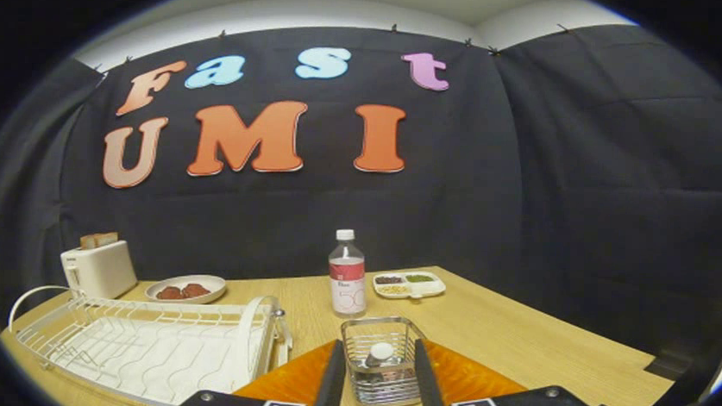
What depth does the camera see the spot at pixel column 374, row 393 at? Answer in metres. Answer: Estimated at 0.200 metres.
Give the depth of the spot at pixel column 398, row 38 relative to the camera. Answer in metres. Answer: I'd say 0.836 metres.
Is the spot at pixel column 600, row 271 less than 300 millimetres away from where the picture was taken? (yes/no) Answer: No
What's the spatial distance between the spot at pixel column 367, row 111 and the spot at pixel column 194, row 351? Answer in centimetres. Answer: It's about 78.3 centimetres.
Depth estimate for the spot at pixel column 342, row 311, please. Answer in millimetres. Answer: It's about 451 millimetres away.
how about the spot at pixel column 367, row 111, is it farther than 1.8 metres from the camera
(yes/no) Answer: No
